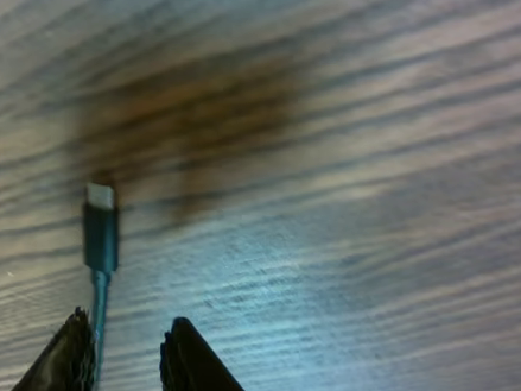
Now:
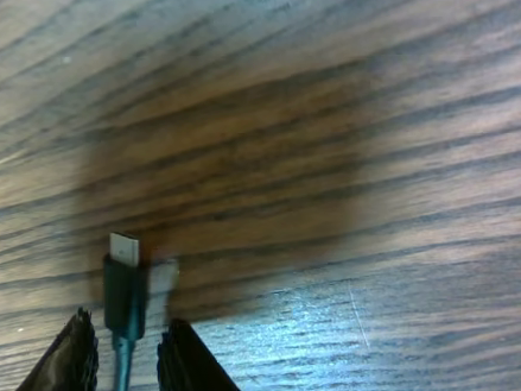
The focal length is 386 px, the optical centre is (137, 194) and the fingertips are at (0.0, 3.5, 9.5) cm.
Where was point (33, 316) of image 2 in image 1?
[22, 261]
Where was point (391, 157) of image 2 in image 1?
[309, 116]
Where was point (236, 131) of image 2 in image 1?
[191, 96]
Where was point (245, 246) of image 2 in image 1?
[200, 192]
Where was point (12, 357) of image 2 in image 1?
[2, 299]
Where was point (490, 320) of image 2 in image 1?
[384, 243]
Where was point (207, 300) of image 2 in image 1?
[168, 238]
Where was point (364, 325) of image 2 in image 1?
[294, 252]
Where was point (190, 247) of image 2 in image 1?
[155, 194]
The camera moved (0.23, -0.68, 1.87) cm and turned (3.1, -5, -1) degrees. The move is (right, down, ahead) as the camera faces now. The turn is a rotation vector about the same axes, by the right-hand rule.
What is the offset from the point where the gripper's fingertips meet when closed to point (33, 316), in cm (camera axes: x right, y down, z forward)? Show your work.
Match in image 1: (22, 261)
Lens distortion: small
With the camera's turn undone = (22, 261) rotated by (-3.1, 5, 1) degrees = (56, 279)
Shift in y = 279 - 316 = -37 px
Pixels from centre = 279 - 194 = 85 px
Depth = (focal length * move down - pixels from centre * move ahead) / shift = (386 * (-0.68) - 85 * 1.87) / (-37) = (-262.48 - 158.95) / (-37) = -421.43 / (-37) = 11.4 cm
Right of the camera = (x - centre x) * depth / focal length = (33 - 137) * 11.4 / 386 = -3.1 cm
Down from the camera = (y - centre y) * depth / focal length = (316 - 194) * 11.4 / 386 = 3.6 cm
Offset = (right, down, depth) - fingertips = (-3.1, 3.6, 11.4) - (0.0, 3.5, 9.5) = (-3.1, 0.1, 1.9) cm
Between the fingers? no
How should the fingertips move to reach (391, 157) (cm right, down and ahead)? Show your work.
Match in image 1: (309, 116)
Lens distortion: small
With the camera's turn undone = (309, 116) rotated by (-3.1, 5, 1) degrees = (350, 138)
Shift in x = 350 - 391 = -41 px
Pixels from centre = 350 - 137 = 213 px
Depth = (focal length * move right - pixels from centre * move ahead) / shift = (386 * 0.23 - 213 * 1.87) / (-41) = (88.78 - 398.31) / (-41) = -309.53 / (-41) = 7.5 cm
Right of the camera = (x - centre x) * depth / focal length = (391 - 137) * 7.5 / 386 = 4.9 cm
Down from the camera = (y - centre y) * depth / focal length = (157 - 194) * 7.5 / 386 = -0.7 cm
Offset = (right, down, depth) - fingertips = (4.9, -0.7, 7.5) - (0.0, 3.5, 9.5) = (4.9, -4.2, -2.0) cm
Between the fingers? no
